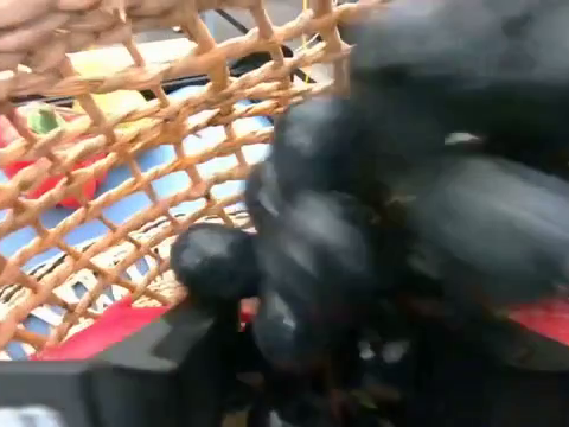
Estimate depth: the spot at (x=345, y=259). (in mm) Digits only. 75
Work out how far the spot at (x=159, y=348) is from the camera's viewpoint. (in mm) Digits only. 60
For this image, is the camera closer to the spot at (x=434, y=56) or not, when compared with the spot at (x=357, y=380)? (Y/N) Y.
What distance separates the spot at (x=325, y=134) from the spot at (x=357, y=380)? (in mm) Digits only. 56
